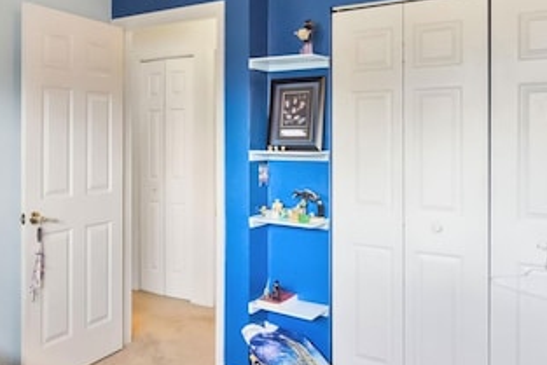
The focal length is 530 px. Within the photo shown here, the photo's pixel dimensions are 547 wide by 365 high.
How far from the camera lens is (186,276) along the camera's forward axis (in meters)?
4.57

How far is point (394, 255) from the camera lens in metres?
2.82

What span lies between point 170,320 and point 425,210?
221cm

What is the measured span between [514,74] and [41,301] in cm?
261

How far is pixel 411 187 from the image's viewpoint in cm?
276

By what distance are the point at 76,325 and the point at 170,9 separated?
1.95 metres

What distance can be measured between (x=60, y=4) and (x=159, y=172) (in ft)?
6.17

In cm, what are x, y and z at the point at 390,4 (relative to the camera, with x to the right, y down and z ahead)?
(58, -91, 273)

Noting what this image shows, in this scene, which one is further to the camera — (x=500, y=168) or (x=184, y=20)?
(x=184, y=20)

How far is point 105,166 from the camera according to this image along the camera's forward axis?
10.5 feet

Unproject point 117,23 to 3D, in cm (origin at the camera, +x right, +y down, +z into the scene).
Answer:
(-101, -104, 332)

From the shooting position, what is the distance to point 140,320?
4035 mm

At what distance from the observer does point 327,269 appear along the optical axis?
305cm

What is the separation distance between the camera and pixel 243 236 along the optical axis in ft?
9.99

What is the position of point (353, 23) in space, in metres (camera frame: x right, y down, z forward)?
(0.41, -0.84, 2.83)

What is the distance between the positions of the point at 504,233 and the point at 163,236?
289 centimetres

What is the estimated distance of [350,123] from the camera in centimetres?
287

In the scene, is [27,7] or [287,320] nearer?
[27,7]

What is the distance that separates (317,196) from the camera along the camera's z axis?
3.04 m

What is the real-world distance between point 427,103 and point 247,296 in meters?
1.41
